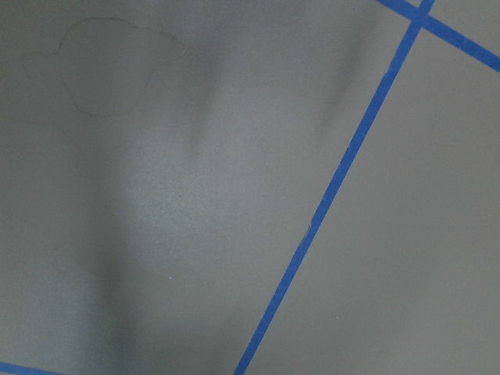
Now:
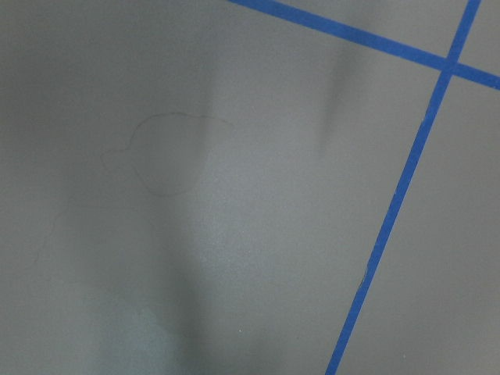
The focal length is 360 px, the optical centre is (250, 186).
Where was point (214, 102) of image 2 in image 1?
[164, 14]
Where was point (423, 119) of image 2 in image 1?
[387, 70]
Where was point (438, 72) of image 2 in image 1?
[408, 21]
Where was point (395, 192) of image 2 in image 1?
[349, 146]
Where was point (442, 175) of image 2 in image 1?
[397, 134]
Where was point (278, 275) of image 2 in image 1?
[217, 221]
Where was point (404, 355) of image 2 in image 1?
[336, 317]
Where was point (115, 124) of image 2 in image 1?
[42, 21]
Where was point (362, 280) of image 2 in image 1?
[304, 235]
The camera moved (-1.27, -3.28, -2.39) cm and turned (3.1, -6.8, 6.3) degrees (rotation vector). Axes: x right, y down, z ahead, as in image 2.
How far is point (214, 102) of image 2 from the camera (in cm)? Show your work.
In image 1: (164, 14)
Lens distortion: small
Without the rotation = (164, 14) rotated by (-3.1, 6.8, -6.3) degrees = (193, 49)
Shift in y = 49 - 102 = -53 px
Pixels from centre = 49 - 186 = -137 px
Depth = (focal length * move down - pixels from centre * move ahead) / shift = (360 * (-3.28) - (-137) * (-2.39)) / (-53) = (-1180.8 - 327.43) / (-53) = -1508.23 / (-53) = 28.5 cm
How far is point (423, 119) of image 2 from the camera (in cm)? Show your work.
In image 1: (387, 70)
Lens distortion: small
Without the rotation = (387, 70) rotated by (-3.1, 6.8, -6.3) degrees = (422, 69)
Shift in y = 69 - 119 = -50 px
Pixels from centre = 69 - 186 = -117 px
Depth = (focal length * move down - pixels from centre * move ahead) / shift = (360 * (-3.28) - (-117) * (-2.39)) / (-50) = (-1180.8 - 279.63) / (-50) = -1460.43 / (-50) = 29.2 cm
